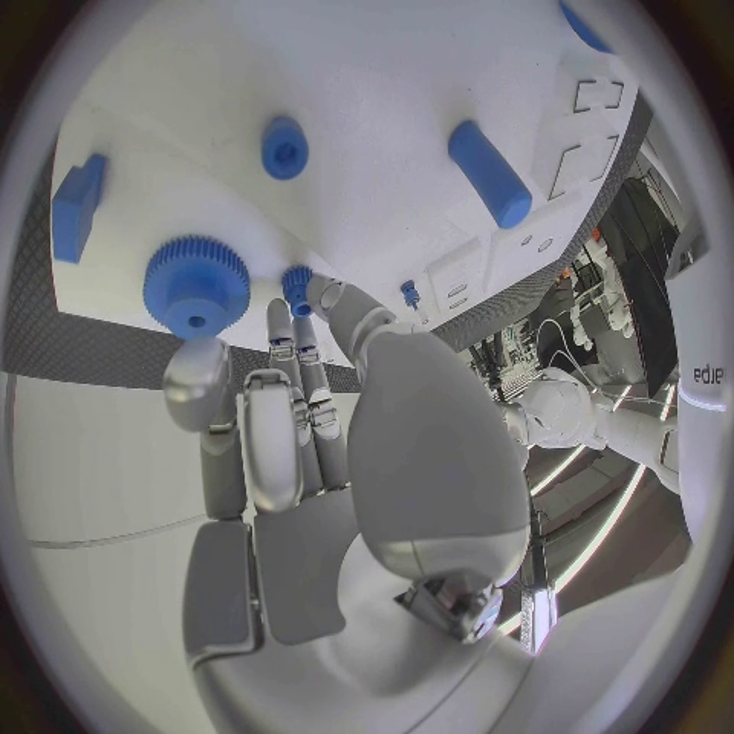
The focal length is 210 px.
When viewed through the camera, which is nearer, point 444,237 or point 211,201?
point 211,201

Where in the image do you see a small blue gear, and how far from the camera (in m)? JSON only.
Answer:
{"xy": [297, 285], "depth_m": 0.116}

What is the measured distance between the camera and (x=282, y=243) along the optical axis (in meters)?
0.100

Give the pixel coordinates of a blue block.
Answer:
[77, 207]

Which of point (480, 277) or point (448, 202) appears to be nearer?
point (448, 202)

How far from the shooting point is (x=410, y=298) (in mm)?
176

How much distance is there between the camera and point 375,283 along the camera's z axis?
16.3 cm

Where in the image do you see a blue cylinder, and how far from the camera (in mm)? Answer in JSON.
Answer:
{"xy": [490, 172], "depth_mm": 52}

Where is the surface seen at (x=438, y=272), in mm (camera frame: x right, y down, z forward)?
(68, -66, 167)

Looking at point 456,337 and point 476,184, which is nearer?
point 476,184

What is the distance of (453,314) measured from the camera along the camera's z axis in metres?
0.276

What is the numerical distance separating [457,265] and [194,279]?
190 millimetres

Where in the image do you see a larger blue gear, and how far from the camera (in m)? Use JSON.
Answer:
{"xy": [196, 282], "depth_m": 0.078}

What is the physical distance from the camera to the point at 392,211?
103 millimetres

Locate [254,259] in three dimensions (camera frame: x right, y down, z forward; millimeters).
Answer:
(-58, -48, 101)

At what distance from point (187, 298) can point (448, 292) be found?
22.4cm

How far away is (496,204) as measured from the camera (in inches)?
2.18

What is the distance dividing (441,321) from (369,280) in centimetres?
17.8

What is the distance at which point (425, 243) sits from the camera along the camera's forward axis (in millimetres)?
138

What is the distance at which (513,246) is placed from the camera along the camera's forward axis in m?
0.162
